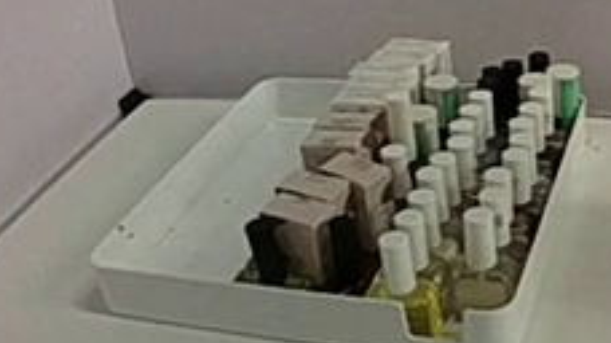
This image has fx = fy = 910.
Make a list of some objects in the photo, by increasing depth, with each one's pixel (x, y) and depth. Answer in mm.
1. small bottle: [422, 304]; 473 mm
2. small bottle: [411, 221]; 477 mm
3. small bottle: [481, 285]; 491 mm
4. small bottle: [510, 255]; 498 mm
5. small bottle: [443, 250]; 503 mm
6. small bottle: [462, 148]; 536 mm
7. small bottle: [400, 108]; 551 mm
8. small bottle: [424, 124]; 569 mm
9. small bottle: [443, 92]; 606 mm
10. small bottle: [569, 95]; 614 mm

